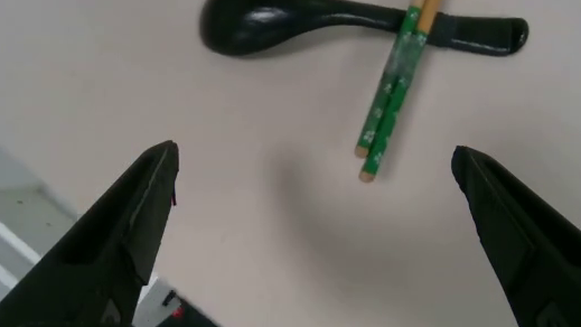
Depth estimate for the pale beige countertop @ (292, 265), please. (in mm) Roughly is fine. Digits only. 228
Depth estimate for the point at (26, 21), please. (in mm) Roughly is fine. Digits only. 251
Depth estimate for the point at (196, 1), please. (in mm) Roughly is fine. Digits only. 249
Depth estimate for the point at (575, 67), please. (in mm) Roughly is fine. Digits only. 239
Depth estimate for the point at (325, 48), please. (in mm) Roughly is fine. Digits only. 243
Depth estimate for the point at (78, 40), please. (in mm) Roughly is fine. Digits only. 248
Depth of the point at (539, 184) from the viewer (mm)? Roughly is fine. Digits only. 230
